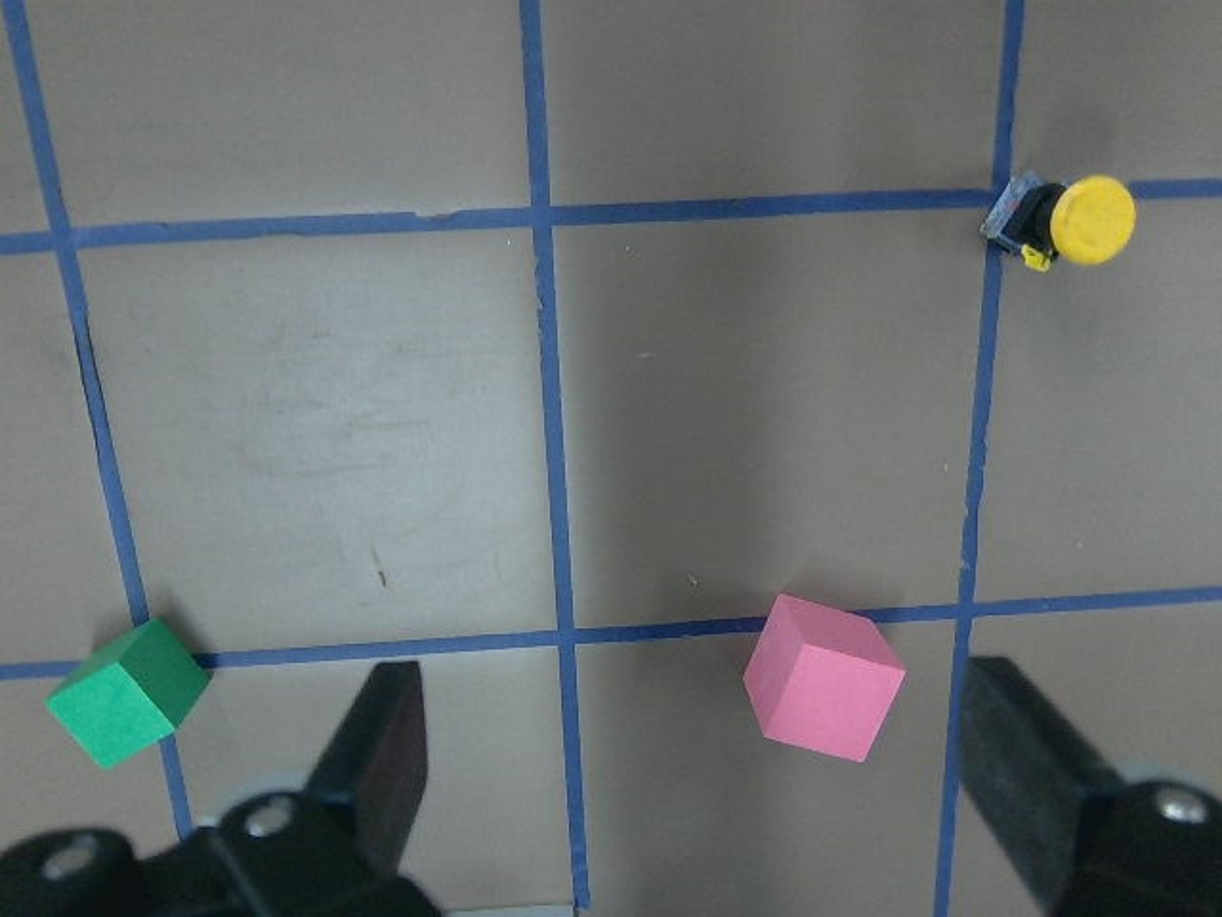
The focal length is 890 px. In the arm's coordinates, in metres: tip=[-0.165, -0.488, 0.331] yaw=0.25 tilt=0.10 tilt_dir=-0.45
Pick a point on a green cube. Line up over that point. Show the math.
Green cube: at (134, 692)
Where the gripper would land: (614, 364)
Gap right in the image ≈ -0.252 m
Gap up in the image ≈ -0.155 m
Image right, in the arm's axes = (cos(yaw), sin(yaw)) = (cos(0.25), sin(0.25)) = (0.969, 0.247)
Image up, in the arm's axes = (-sin(yaw), cos(yaw)) = (-0.247, 0.969)
Move = gap right × image right + gap up × image up = -0.252 × (0.969, 0.247) + (-0.155) × (-0.247, 0.969) = (-0.206, -0.212) m
New position = tip + move = (-0.165, -0.488) + (-0.206, -0.212) = (-0.371, -0.700) m
Distance to move = √((-0.206)² + (-0.212)²) = 0.296 m
Lined up already (within 0.02 m)? 0.296 ≥ 0.02, so no
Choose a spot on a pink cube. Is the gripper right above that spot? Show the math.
Pink cube: at (825, 677)
Where the gripper would land: (614, 364)
Gap right in the image ≈ 0.107 m
Gap up in the image ≈ -0.160 m
Image right, in the arm's axes = (cos(yaw), sin(yaw)) = (cos(0.25), sin(0.25)) = (0.969, 0.247)
Image up, in the arm's axes = (-sin(yaw), cos(yaw)) = (-0.247, 0.969)
Move = gap right × image right + gap up × image up = 0.107 × (0.969, 0.247) + (-0.160) × (-0.247, 0.969) = (0.143, -0.129) m
New position = tip + move = (-0.165, -0.488) + (0.143, -0.129) = (-0.022, -0.617) m
Distance to move = √(0.143² + (-0.129)²) = 0.193 m
Lined up (within 0.02 m)? 0.193 ≥ 0.02, so no
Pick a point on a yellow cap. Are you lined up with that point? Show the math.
Yellow cap: at (1096, 211)
Where the gripper would land: (614, 364)
Gap right in the image ≈ 0.215 m
Gap up in the image ≈ 0.076 m
Image right, in the arm's axes = (cos(yaw), sin(yaw)) = (cos(0.25), sin(0.25)) = (0.969, 0.247)
Image up, in the arm's axes = (-sin(yaw), cos(yaw)) = (-0.247, 0.969)
Move = gap right × image right + gap up × image up = 0.215 × (0.969, 0.247) + 0.076 × (-0.247, 0.969) = (0.190, 0.127) m
New position = tip + move = (-0.165, -0.488) + (0.190, 0.127) = (0.025, -0.361) m
Distance to move = √(0.190² + 0.127²) = 0.229 m
Lined up (within 0.02 m)? 0.229 ≥ 0.02, so no
